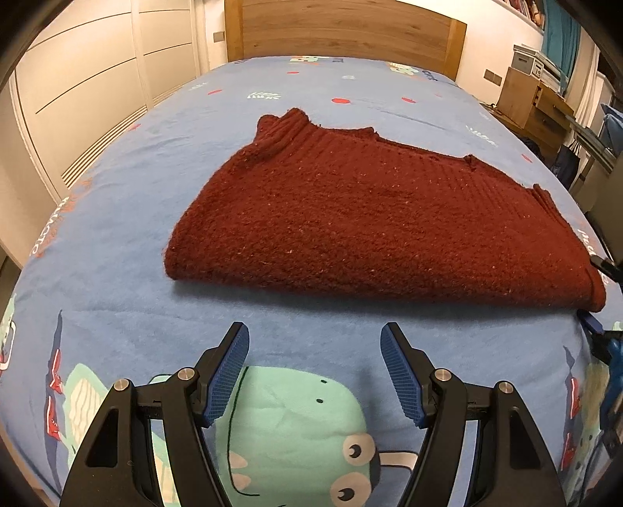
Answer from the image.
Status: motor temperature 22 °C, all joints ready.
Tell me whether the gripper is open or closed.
Open

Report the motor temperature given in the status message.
22 °C

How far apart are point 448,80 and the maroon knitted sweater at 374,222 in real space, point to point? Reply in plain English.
Straight line: 157.9 cm.

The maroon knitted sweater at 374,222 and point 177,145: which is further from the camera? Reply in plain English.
Probably point 177,145.

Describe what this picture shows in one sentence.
A rust-red knitted garment lies folded on a bed with a blue cartoon-print sheet, with black gripper jaws with blue pads in the foreground.

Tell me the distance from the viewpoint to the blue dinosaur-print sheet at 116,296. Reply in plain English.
Estimated at 15.8 cm.

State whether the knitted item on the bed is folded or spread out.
Folded

